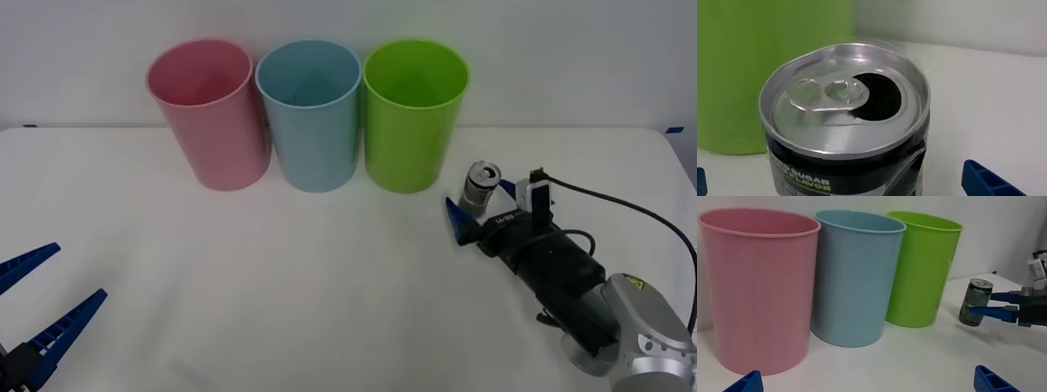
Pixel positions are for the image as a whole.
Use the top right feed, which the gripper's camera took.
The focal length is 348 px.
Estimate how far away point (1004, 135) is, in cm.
21.8
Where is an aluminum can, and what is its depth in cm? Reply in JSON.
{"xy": [847, 180], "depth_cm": 9.1}
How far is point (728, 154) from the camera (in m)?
0.226
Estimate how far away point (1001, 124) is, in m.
0.226
